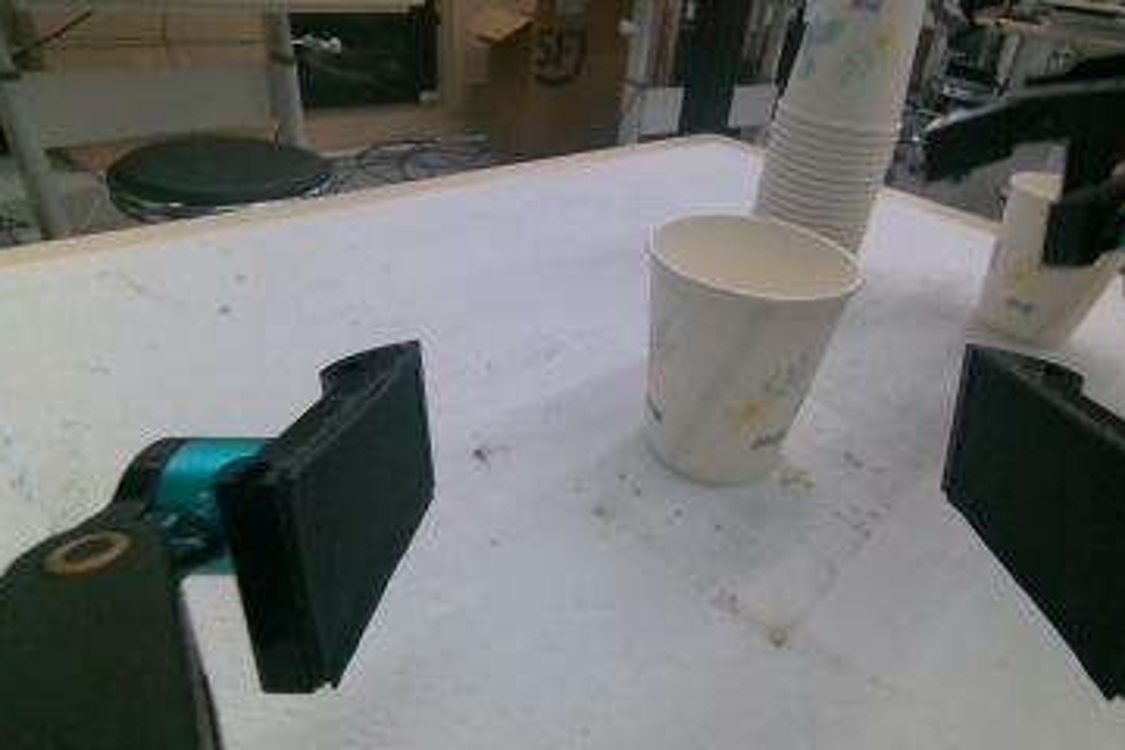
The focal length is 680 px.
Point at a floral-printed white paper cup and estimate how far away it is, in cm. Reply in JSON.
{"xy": [845, 85], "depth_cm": 36.4}
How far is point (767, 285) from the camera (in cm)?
25.6
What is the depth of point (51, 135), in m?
1.455
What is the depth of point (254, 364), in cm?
27.7
